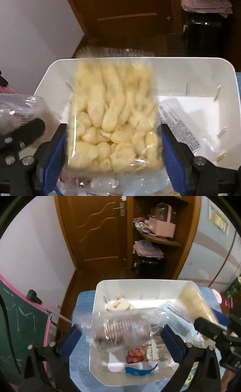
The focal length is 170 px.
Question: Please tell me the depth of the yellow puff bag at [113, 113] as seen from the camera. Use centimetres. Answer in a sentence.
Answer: Along the camera's viewing axis, the yellow puff bag at [113, 113] is 11.2 centimeters out.

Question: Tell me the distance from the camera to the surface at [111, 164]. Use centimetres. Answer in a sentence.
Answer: From the viewpoint of this photo, the surface at [111, 164] is 10.2 centimeters away.

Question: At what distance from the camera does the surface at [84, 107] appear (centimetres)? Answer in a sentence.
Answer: The camera depth at the surface at [84, 107] is 11.3 centimeters.

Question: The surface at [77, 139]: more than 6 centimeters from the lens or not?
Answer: Yep

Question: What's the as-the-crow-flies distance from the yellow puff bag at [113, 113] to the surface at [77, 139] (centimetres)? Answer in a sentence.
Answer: From the yellow puff bag at [113, 113] to the surface at [77, 139] it is 2.9 centimeters.

